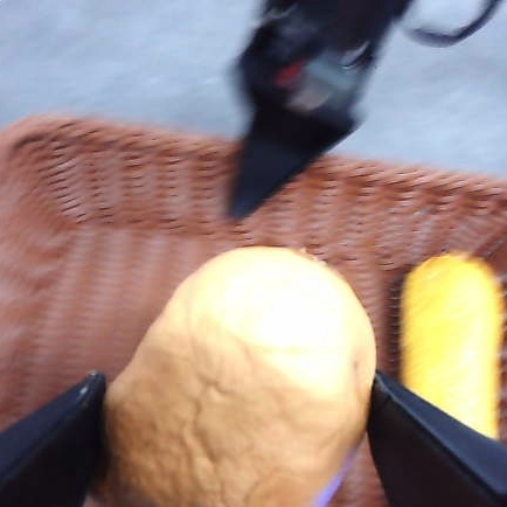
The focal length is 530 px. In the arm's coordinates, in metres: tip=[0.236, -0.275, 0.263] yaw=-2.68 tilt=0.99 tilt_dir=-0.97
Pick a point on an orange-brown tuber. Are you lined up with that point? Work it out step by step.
Orange-brown tuber: at (243, 396)
Where the gripper would land if lowered straight down: (233, 388)
Offset right in the picture: about 0.007 m
Offset up in the picture: about -0.011 m
Picture right, in the arm's axes = (cos(yaw), sin(yaw)) = (cos(-2.68), sin(-2.68)) = (-0.895, -0.445)
Picture up, in the arm's axes = (-sin(yaw), cos(yaw)) = (0.445, -0.895)
Move = offset right * picture right + offset up * picture up = 0.007 * (-0.895, -0.445) + (-0.011) * (0.445, -0.895) = (-0.011, 0.007) m
New position = tip + move = (0.236, -0.275) + (-0.011, 0.007) = (0.225, -0.268) m
Distance to move = sqrt((-0.011)^2 + 0.007^2) = 0.013 m
Lined up (within 0.02 m)? 0.013 < 0.02, so yes
